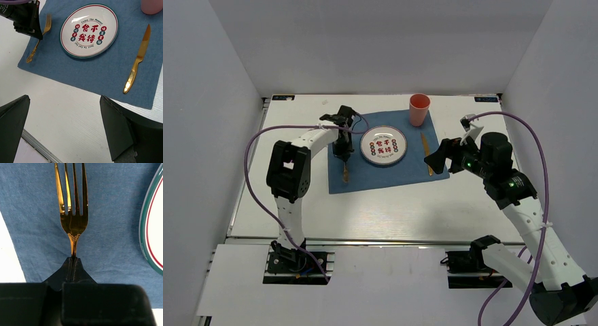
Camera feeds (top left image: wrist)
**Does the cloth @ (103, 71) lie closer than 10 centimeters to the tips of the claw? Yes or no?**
no

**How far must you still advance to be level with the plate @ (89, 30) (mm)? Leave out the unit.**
344

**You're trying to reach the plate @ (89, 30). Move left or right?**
right

